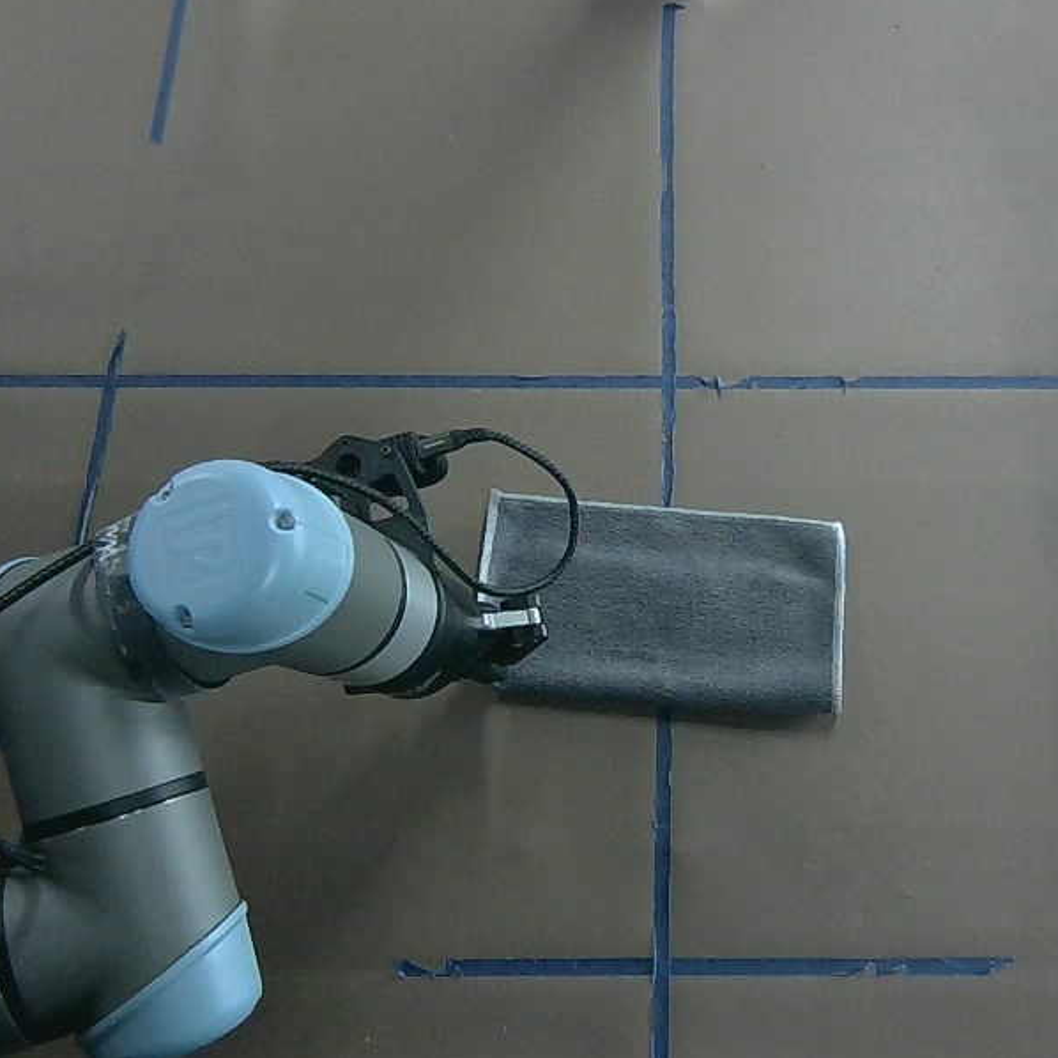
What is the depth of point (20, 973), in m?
0.50
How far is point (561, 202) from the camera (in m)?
0.95
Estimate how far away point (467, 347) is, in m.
0.90
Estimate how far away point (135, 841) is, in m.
0.52
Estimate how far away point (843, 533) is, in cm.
85.4
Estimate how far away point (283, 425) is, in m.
0.89
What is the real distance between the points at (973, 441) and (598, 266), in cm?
30.8
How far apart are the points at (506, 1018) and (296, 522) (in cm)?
39.3
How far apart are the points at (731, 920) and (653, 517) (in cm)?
27.0
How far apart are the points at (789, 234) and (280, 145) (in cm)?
40.6
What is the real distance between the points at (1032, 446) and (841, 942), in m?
0.37
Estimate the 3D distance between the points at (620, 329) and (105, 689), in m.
0.48
